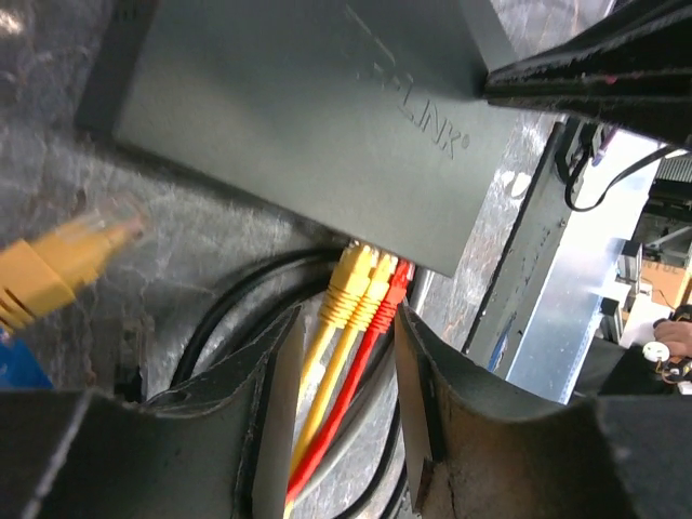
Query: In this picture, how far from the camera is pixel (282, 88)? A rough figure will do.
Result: Looking through the camera, pixel (282, 88) is about 10 centimeters away.
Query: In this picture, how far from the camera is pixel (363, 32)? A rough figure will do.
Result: Looking through the camera, pixel (363, 32) is about 11 centimeters away.
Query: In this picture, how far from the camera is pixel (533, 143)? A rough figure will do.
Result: Looking through the camera, pixel (533, 143) is about 31 centimeters away.
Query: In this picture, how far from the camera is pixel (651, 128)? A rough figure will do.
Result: Looking through the camera, pixel (651, 128) is about 12 centimeters away.
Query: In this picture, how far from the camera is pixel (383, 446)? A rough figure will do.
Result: Looking through the camera, pixel (383, 446) is about 26 centimeters away.
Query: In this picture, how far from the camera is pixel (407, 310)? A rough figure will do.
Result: Looking through the camera, pixel (407, 310) is about 14 centimeters away.
